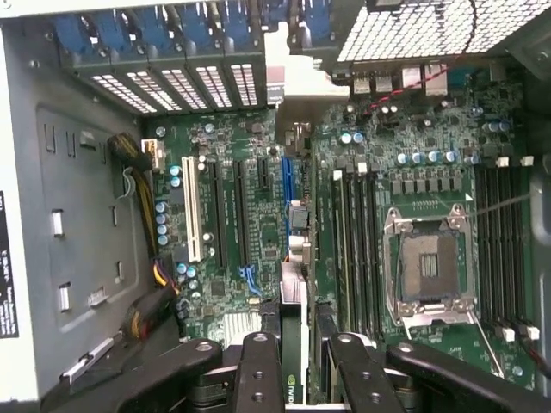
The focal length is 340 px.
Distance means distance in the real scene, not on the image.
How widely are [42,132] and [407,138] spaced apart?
25.9 centimetres

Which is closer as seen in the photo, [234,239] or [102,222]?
[102,222]

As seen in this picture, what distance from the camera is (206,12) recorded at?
0.549ft

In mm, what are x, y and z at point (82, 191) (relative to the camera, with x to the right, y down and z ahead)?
(-112, -11, 195)

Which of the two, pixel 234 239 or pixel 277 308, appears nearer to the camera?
pixel 277 308

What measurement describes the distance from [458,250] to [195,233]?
22.2 centimetres

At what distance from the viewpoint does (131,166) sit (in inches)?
9.03

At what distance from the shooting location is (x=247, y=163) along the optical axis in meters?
0.288

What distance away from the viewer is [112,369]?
0.184 meters

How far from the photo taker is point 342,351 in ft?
0.325

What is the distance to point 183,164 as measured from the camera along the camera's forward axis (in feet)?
0.898

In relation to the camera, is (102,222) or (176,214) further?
(176,214)

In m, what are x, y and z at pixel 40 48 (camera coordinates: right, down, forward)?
(-0.115, -0.079, 0.164)

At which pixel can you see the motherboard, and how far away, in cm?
(250, 216), 28.9 cm

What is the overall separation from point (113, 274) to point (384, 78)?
25.0cm

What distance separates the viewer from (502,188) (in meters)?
0.285

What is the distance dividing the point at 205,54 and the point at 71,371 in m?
0.178

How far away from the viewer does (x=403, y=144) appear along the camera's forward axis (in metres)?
0.287
